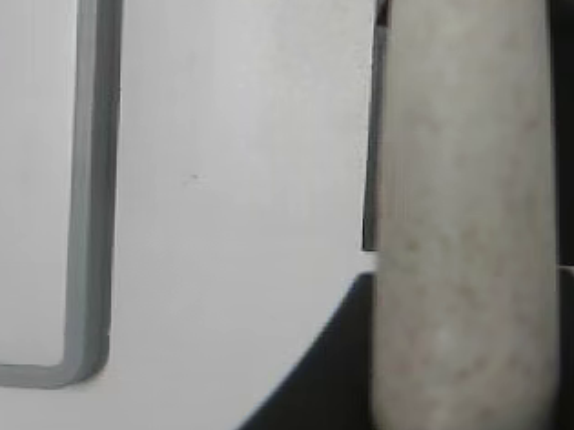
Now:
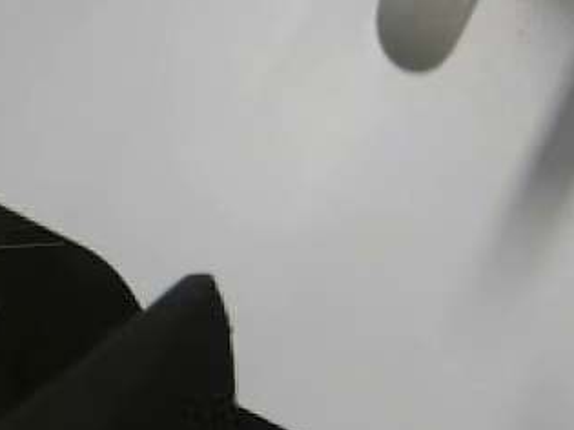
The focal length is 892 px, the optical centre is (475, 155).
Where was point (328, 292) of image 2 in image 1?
out of view
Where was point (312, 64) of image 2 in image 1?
out of view
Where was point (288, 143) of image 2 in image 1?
out of view
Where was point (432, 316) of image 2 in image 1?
out of view
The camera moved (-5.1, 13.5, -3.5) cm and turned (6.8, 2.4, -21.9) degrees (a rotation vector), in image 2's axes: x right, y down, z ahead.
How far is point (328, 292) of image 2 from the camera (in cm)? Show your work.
In image 1: out of view, so can't triangulate
Depth by eye: about 31.2 cm
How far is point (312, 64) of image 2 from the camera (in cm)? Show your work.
In image 1: out of view, so can't triangulate
Depth by eye: about 32.2 cm
